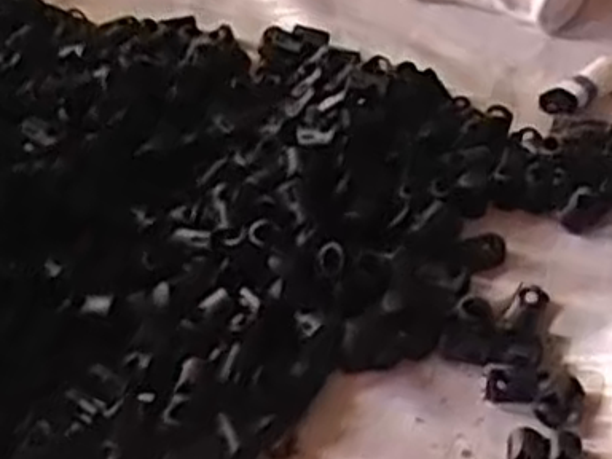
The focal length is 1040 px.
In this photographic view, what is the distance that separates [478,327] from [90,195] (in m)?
0.17

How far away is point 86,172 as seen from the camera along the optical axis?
461 mm

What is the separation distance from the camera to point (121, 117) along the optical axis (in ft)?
1.58

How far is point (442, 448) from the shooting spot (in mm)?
386

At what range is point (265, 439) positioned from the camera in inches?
15.32

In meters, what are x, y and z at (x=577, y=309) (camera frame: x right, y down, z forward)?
(0.110, 0.033, 0.415)

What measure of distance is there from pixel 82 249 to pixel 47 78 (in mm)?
97

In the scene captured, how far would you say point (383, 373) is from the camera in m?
0.41

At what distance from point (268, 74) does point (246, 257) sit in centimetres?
13.4

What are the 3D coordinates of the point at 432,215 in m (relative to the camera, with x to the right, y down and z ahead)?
(0.054, -0.006, 0.437)

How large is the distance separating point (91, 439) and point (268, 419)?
0.06 m

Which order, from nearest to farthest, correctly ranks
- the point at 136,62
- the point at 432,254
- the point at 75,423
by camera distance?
the point at 75,423
the point at 432,254
the point at 136,62

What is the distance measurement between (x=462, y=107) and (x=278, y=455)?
0.20m

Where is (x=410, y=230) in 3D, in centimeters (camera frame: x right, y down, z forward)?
(4.4, 0.0, 43.8)

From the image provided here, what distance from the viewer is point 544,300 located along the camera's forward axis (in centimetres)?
41.2

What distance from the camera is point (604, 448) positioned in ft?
1.24

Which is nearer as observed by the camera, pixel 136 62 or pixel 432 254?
pixel 432 254

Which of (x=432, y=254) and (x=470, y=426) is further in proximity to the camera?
(x=432, y=254)

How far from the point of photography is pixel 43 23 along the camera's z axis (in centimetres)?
54.3

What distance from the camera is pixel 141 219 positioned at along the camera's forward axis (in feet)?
1.50

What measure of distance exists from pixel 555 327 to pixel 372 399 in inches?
3.13

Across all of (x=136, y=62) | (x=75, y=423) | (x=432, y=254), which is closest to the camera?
(x=75, y=423)
